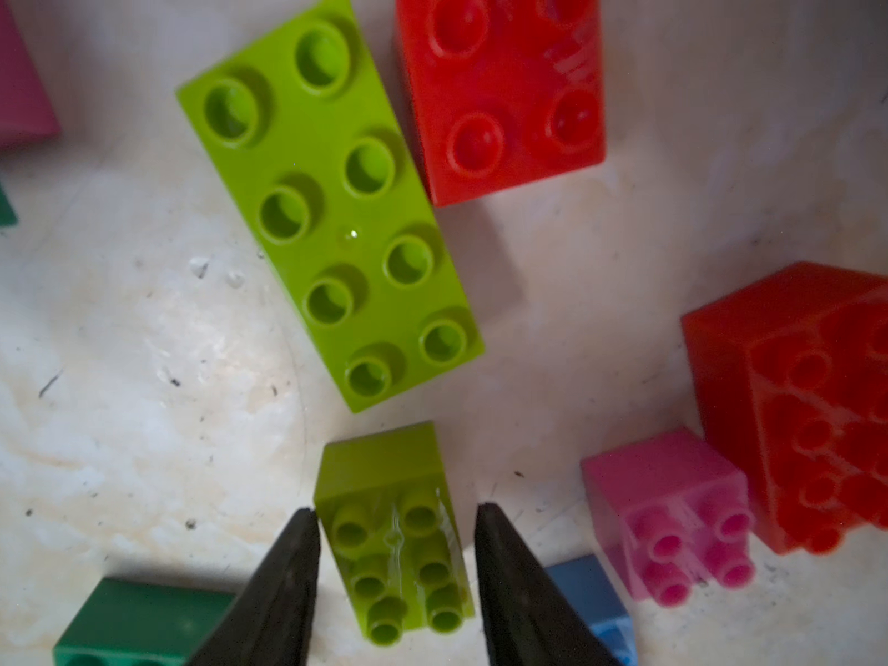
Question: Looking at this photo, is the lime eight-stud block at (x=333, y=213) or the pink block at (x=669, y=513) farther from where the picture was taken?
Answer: pink block

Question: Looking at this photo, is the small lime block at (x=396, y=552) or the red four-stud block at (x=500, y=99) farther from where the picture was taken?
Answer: small lime block

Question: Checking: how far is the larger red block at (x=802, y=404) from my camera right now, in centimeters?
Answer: 8.4

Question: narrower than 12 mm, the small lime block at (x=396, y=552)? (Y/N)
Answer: N.

